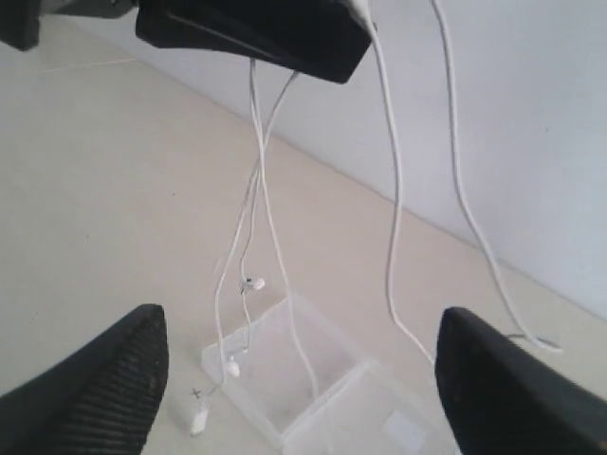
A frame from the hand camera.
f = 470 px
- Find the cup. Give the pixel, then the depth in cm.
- no cup in view
- Work out how far the spot at <313, 288> is from the camera's viewpoint.
- ~48.9cm
- Compared with the spot at <582, 46>, is the spot at <361, 129> farther from the camera? (Y/N)
- Y
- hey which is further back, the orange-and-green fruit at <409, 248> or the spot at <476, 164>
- orange-and-green fruit not visible
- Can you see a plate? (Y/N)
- N
